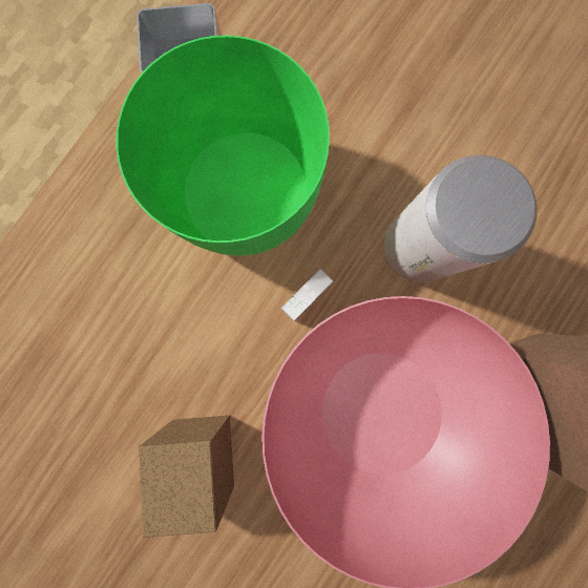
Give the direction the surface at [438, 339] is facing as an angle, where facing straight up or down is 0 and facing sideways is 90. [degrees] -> 49
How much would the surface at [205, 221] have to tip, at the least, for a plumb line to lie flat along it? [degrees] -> 90
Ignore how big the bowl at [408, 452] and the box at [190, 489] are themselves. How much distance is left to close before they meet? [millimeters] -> 36
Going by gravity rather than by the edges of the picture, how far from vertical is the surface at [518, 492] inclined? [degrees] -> 10
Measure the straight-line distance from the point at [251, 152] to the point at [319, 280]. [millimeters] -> 150
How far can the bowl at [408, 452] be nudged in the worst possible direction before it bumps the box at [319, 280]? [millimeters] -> 14
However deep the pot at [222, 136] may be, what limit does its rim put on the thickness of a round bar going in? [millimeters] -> 136
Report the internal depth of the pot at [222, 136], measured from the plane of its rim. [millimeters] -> 104
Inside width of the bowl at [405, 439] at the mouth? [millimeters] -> 194
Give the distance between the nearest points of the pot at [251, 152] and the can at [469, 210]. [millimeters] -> 65
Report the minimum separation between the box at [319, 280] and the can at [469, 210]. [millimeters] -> 58
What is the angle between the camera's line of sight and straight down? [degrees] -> 4
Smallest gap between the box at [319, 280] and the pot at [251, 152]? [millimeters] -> 35
